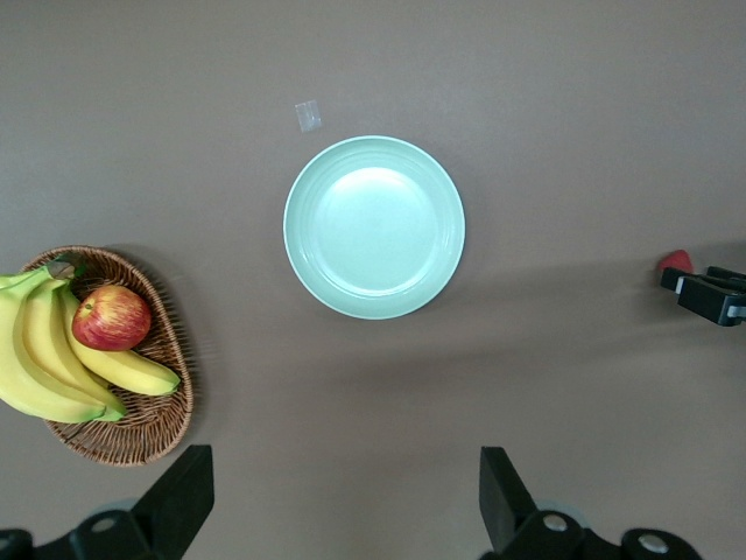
The mint-green plate at (374,224) width, in m? A rough figure will do. Answer: 0.20
